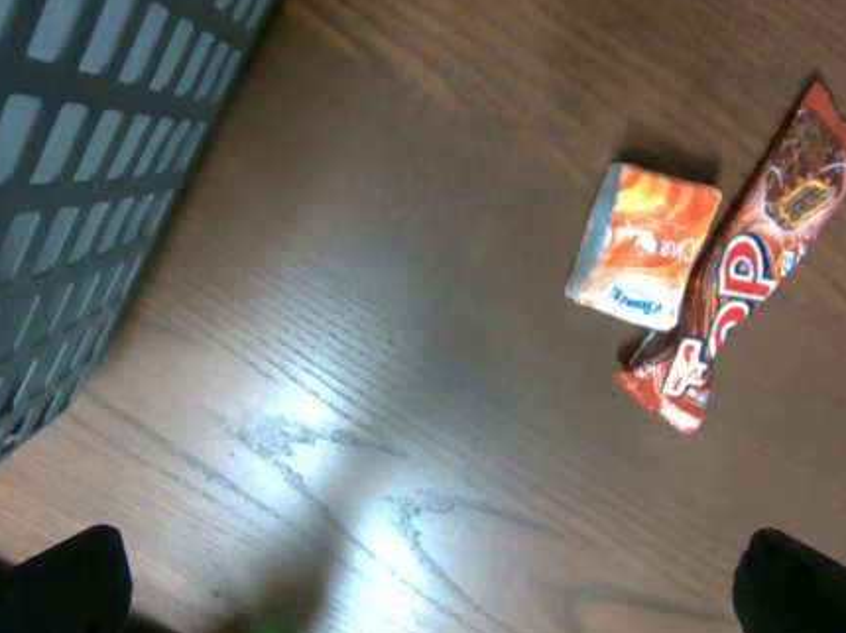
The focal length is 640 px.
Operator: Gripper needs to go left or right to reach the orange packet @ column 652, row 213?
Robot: Right
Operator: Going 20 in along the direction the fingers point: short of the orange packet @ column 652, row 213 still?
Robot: No
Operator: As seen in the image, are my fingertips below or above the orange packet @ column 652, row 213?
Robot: Below
